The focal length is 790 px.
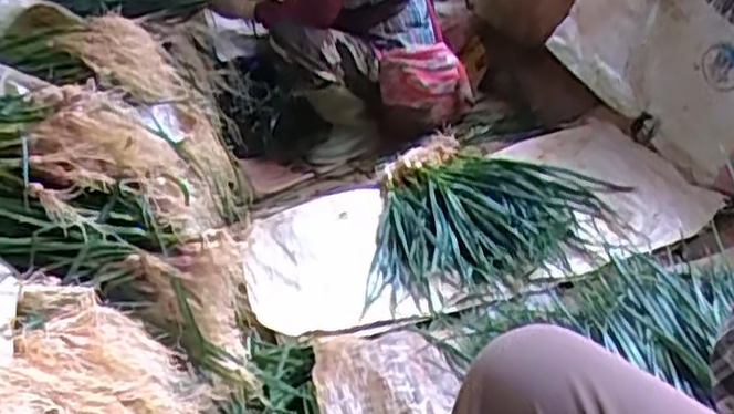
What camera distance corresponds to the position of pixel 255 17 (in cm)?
213.5

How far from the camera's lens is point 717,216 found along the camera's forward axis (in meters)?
1.359

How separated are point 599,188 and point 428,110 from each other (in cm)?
61.8

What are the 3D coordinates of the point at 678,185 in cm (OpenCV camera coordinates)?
(58.3, -4.0, 147.5)

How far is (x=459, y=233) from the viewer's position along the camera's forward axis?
1.468 m

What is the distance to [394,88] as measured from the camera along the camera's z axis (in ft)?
6.513

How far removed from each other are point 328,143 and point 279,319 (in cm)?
79.1

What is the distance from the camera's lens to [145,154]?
37.59 inches

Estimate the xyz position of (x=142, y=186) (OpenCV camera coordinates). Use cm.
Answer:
(-27.0, -2.5, 94.5)

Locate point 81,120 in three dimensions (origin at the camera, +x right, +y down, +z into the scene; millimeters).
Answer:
(-335, -102, 923)

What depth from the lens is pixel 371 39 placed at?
6.216ft

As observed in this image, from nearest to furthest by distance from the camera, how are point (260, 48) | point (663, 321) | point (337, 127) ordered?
point (663, 321) < point (337, 127) < point (260, 48)

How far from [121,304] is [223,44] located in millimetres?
1579

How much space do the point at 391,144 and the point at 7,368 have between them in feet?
4.783

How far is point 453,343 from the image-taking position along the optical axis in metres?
1.123

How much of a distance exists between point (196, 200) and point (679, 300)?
27.49 inches

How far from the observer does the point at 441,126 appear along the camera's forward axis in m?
2.081

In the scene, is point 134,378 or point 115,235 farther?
point 115,235

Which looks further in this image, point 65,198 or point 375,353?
point 375,353

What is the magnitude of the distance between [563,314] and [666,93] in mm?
606

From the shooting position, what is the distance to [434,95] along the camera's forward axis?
2031 mm

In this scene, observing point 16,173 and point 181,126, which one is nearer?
point 16,173

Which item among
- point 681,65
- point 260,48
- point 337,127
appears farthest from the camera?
point 260,48
